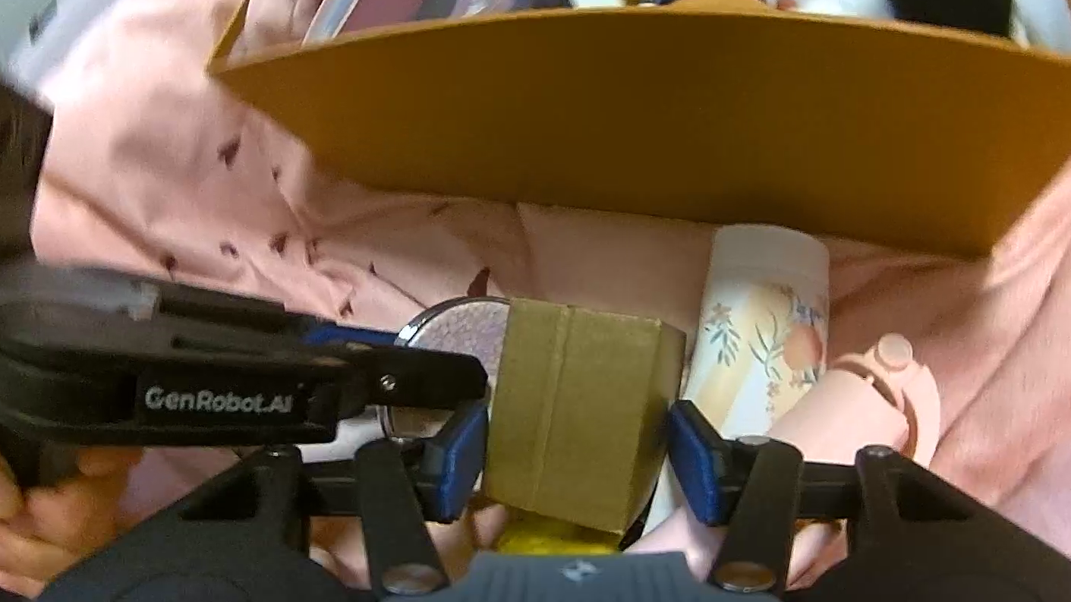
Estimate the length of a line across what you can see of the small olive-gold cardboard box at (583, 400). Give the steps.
Actual size: about 5.2 cm
Endpoints: (559, 520), (601, 312)
Size in pixels = sqrt((601 - 559)^2 + (520 - 312)^2) = 212 px
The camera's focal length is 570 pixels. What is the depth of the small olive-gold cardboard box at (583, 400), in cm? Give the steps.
Depth = focal length * actual size / size in pixels = 570 * 5.2 / 212 = 14.0 cm
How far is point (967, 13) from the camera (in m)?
0.107
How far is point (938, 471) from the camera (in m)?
0.138
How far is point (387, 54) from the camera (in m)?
0.153
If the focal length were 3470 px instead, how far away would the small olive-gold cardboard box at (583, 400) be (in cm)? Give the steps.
Depth = focal length * actual size / size in pixels = 3470 * 5.2 / 212 = 85.1 cm
